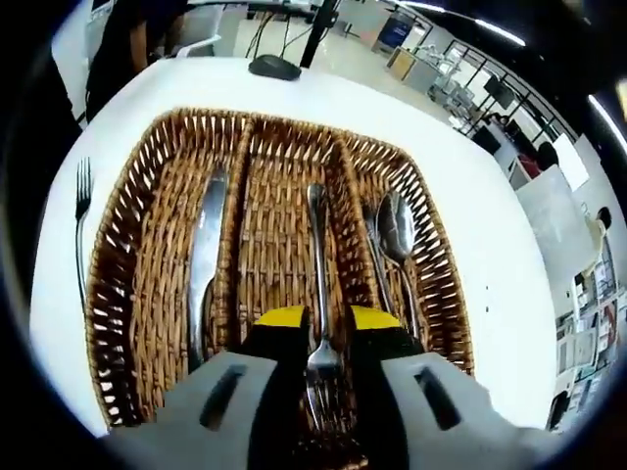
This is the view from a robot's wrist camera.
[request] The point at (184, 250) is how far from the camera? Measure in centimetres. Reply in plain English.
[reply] The depth at the point at (184, 250) is 12.6 cm.
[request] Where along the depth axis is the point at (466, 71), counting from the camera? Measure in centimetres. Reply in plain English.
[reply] From the viewpoint of this photo, the point at (466, 71) is 348.6 cm away.
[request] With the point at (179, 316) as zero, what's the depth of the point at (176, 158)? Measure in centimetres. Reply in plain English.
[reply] The distance from the camera to the point at (176, 158) exceeds that to the point at (179, 316) by 5.5 cm.
